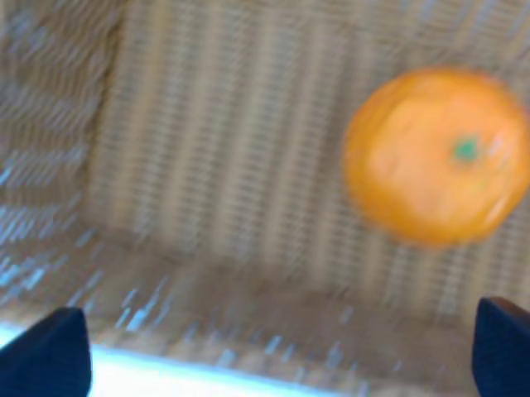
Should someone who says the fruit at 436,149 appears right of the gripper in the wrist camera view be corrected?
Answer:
No
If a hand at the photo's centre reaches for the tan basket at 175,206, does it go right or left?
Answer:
Left
